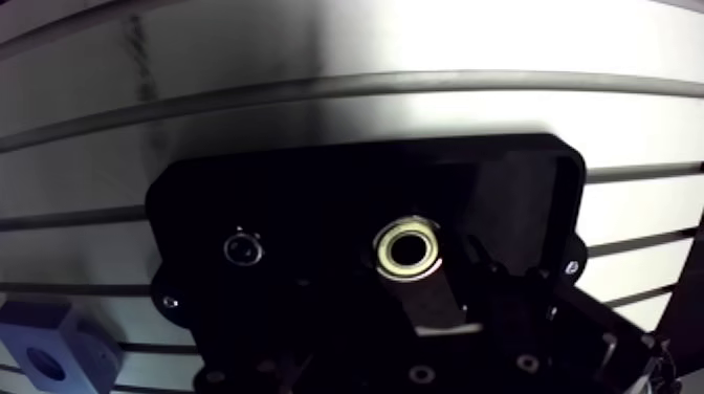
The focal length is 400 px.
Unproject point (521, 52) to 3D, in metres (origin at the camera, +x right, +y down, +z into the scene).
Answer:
(0.080, -0.064, 0.152)

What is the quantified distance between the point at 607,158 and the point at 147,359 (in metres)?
0.308

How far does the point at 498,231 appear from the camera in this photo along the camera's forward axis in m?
0.187

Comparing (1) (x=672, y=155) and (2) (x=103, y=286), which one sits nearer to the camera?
(1) (x=672, y=155)

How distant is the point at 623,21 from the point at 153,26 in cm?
21.5

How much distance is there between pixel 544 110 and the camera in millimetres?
164

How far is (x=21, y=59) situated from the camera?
146mm

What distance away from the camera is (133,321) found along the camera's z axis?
22.1 cm

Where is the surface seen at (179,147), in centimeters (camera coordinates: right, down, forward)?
(-7.1, -2.4, 17.1)

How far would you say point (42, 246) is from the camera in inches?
7.72

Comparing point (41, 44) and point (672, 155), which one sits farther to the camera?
point (672, 155)

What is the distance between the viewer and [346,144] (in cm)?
16.8

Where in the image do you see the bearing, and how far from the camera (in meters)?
(411, 246), 0.178 meters

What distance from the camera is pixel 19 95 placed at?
15.5cm

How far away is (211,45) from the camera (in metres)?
0.151

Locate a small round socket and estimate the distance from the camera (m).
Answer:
(242, 248), 0.181 m

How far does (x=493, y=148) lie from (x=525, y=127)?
2.4 cm

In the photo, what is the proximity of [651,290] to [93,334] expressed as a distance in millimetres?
393
